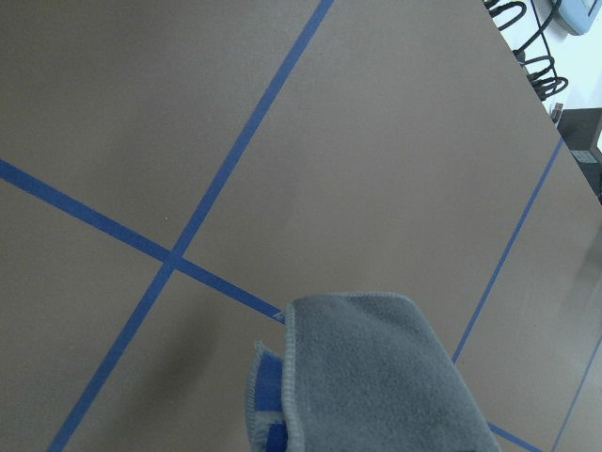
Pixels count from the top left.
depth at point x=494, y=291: 59 centimeters
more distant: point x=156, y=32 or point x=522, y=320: point x=522, y=320
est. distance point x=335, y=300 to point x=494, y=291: 40 centimeters
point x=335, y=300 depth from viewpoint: 27 centimeters
